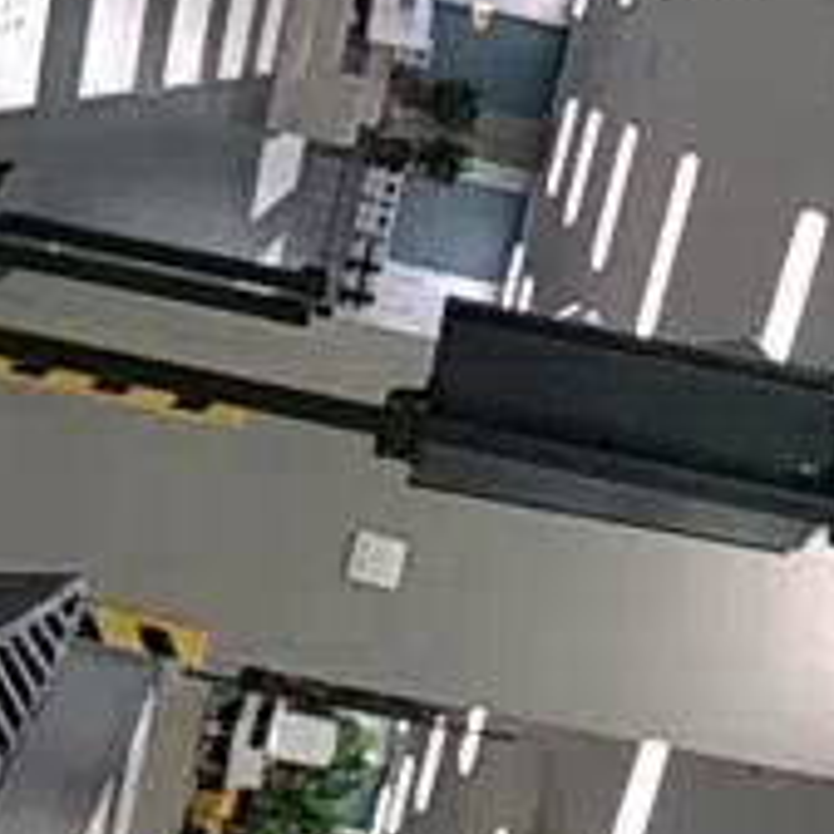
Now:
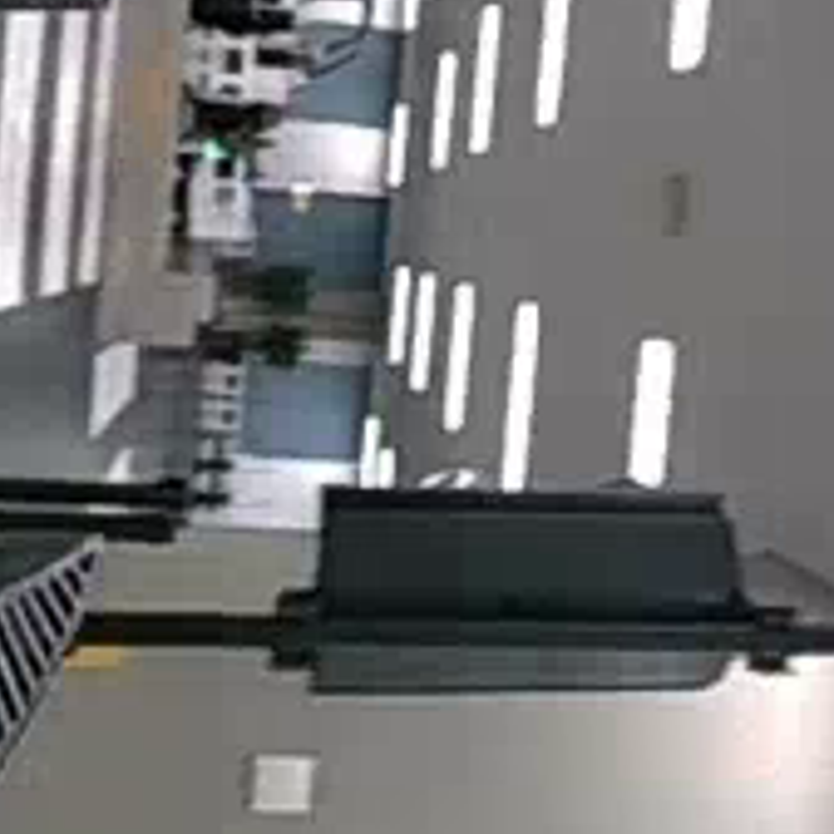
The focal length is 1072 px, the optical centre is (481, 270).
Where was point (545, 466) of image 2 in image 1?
[675, 317]
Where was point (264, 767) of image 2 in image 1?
[364, 542]
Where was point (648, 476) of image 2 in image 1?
[777, 344]
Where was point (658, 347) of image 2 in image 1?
[812, 220]
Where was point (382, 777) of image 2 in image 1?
[467, 572]
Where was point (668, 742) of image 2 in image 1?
[743, 597]
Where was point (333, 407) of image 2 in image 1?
[484, 228]
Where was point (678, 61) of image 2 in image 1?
out of view
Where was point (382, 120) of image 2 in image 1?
out of view
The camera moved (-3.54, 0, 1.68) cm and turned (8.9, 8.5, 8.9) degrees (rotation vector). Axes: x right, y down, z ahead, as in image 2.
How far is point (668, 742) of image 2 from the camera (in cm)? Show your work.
In image 1: (743, 597)
Lens distortion: small
Corrected for the turn = (743, 597) rotated by (-8.9, -8.5, -8.9) degrees = (651, 742)
Disparity in x = 651 - 668 = -17 px
Pixels from centre = 651 - 481 = 170 px
Depth = (focal length · move right - pixels from centre · move ahead) / disparity = (1072 · (-3.54) - 170 · 1.68) / (-17) = (-3794.88 - 285.6) / (-17) = -4080.48 / (-17) = 240.0 cm
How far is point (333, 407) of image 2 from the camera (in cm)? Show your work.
In image 1: (484, 228)
Lens distortion: small
Corrected for the turn = (484, 228) rotated by (-8.9, -8.5, -8.9) degrees = (330, 408)
Disparity in x = 330 - 333 = -3 px, too small to triangulate
Depth ≈ 1145.2 cm
